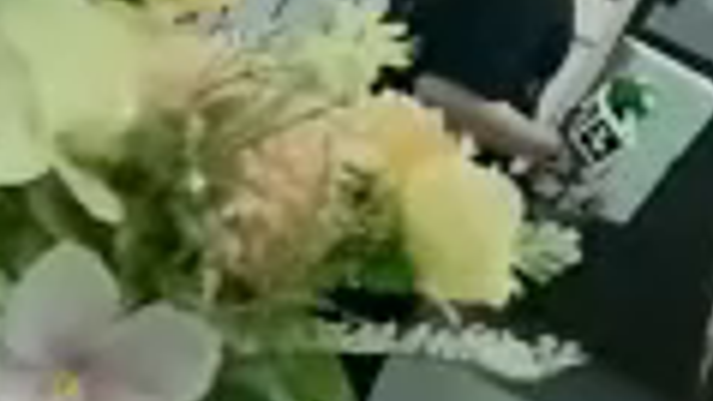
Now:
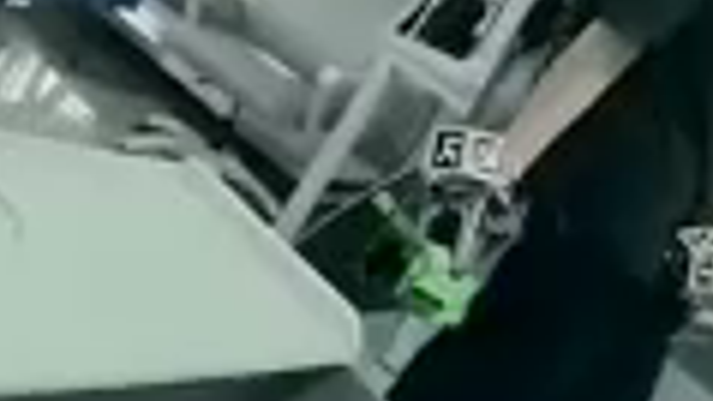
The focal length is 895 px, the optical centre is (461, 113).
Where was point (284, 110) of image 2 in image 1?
hidden
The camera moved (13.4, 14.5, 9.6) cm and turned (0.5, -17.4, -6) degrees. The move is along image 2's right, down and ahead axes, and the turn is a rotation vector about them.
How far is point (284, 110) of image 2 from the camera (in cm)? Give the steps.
Same point in image 1: hidden, so can't triangulate
Estimated depth ≈ 252.3 cm
